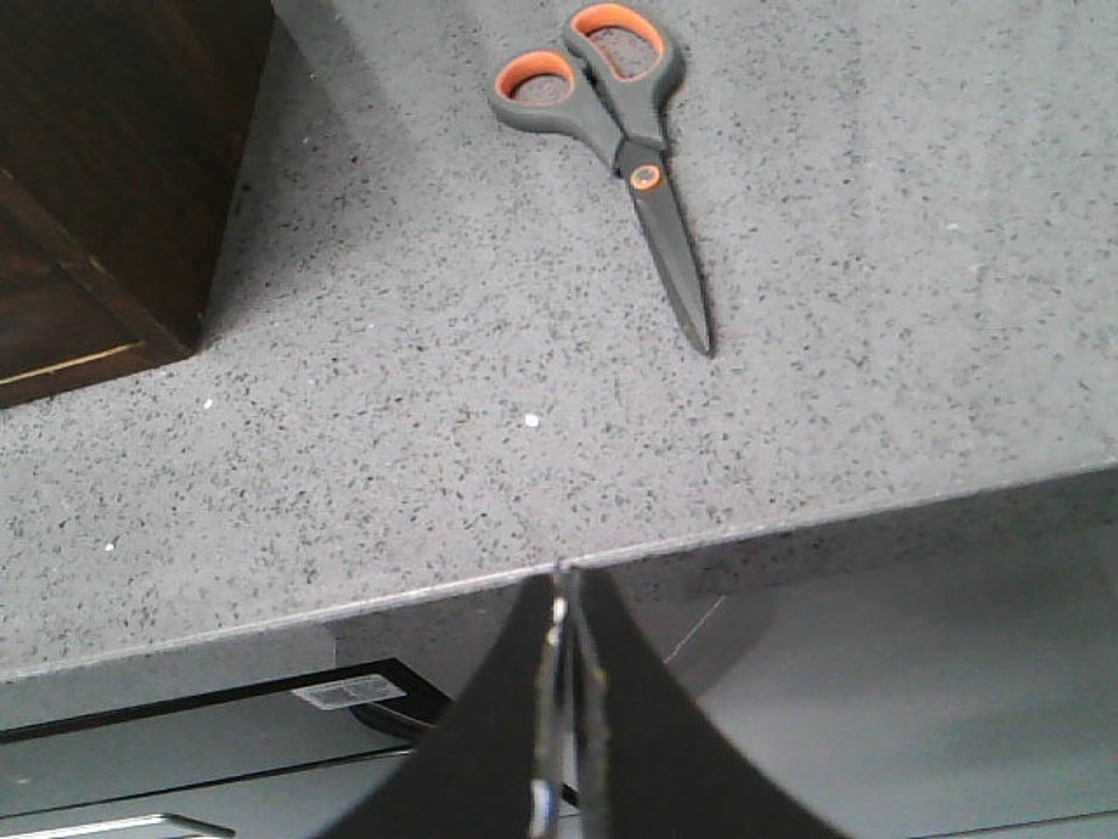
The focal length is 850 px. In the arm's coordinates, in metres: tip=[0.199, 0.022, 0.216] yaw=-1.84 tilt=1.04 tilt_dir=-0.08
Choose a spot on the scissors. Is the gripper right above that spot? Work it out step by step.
Scissors: at (612, 114)
Where the gripper would land: (719, 803)
Offset right in the image ~ -0.005 m
Offset up in the image ~ 0.253 m
Image right, in the arm's axes = (cos(yaw), sin(yaw)) = (cos(-1.84), sin(-1.84)) = (-0.266, -0.964)
Image up, in the arm's axes = (-sin(yaw), cos(yaw)) = (0.964, -0.266)
Move = offset right * image right + offset up * image up = -0.005 * (-0.266, -0.964) + 0.253 * (0.964, -0.266) = (0.245, -0.062) m
Target = tip + move = (0.199, 0.022) + (0.245, -0.062) = (0.444, -0.040) m
Length of the move = sqrt(0.245**2 + (-0.062)**2) = 0.253 m
Lined up (within 0.02 m)? 0.253 >= 0.02, so no
